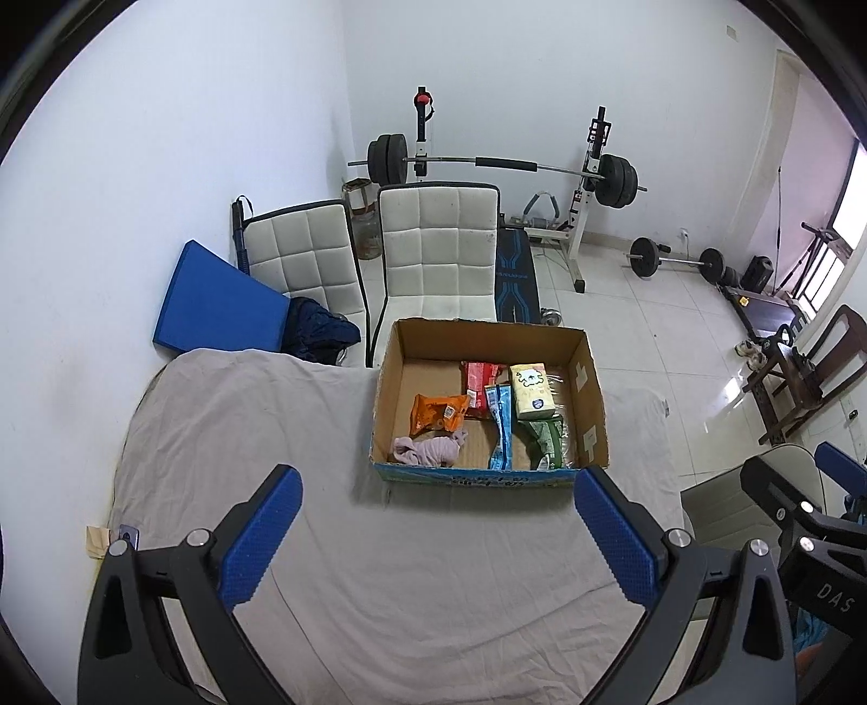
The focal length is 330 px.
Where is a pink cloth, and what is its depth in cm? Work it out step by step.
Position in the image: (430, 450)
Endpoints: (392, 455), (461, 447)
Span in the image = sqrt((461 - 392)**2 + (455 - 447)**2) = 69 px
Physical span ~ 9.7 cm
Distance = focal length * physical span / span in the image = 330 * 9.7 / 69 = 46.4 cm
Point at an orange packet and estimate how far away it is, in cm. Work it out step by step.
Position in the image: (436, 413)
Endpoints: (410, 415), (464, 416)
Span in the image = sqrt((464 - 410)**2 + (416 - 415)**2) = 54 px
Physical span ~ 8.3 cm
Distance = focal length * physical span / span in the image = 330 * 8.3 / 54 = 50.7 cm
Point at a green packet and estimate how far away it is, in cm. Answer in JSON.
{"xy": [548, 442], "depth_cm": 44.0}
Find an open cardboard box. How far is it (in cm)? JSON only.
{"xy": [587, 379], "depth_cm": 46.8}
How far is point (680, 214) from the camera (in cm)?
153.9
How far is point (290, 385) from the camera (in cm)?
55.6
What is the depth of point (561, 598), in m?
0.35
